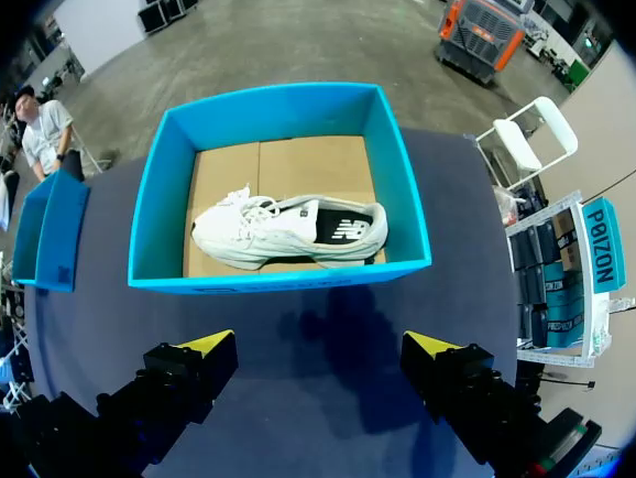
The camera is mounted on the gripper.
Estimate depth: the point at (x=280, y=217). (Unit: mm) approximately 285 mm
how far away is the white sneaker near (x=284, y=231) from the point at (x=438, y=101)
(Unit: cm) approximately 211.2 cm
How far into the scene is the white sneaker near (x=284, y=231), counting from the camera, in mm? approximately 271 mm
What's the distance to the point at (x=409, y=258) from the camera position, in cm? approximately 28.3 cm
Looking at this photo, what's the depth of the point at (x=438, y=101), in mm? approximately 1594 mm
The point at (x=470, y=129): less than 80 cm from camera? no
